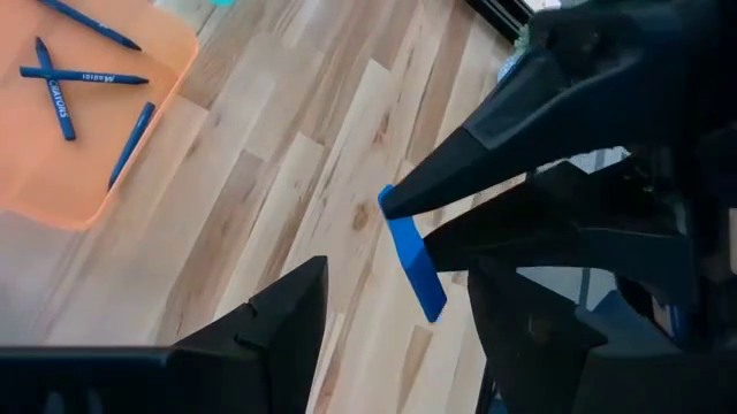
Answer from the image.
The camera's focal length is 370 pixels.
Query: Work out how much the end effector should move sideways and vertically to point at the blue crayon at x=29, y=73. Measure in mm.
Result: The move is 286 mm left and 58 mm up.
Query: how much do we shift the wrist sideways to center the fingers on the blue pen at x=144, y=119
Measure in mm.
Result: About 221 mm left, I think.
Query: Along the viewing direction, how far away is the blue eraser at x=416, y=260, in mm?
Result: About 106 mm.
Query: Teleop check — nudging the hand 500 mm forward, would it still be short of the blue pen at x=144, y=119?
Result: No.
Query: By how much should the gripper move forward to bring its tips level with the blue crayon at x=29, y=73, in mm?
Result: Approx. 221 mm.
